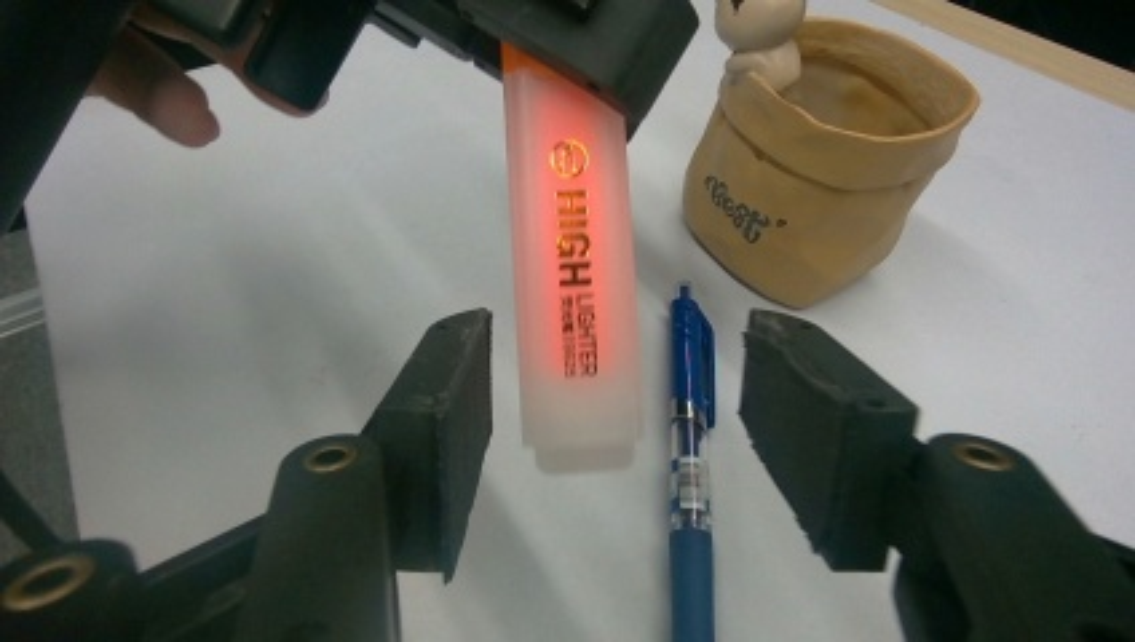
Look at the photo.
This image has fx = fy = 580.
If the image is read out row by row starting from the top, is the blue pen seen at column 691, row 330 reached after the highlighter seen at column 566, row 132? yes
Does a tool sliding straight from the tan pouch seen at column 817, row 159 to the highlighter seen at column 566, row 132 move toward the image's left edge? yes
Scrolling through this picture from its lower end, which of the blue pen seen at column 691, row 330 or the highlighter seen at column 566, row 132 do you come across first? the blue pen
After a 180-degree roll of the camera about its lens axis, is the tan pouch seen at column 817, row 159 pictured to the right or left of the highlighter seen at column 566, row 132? left
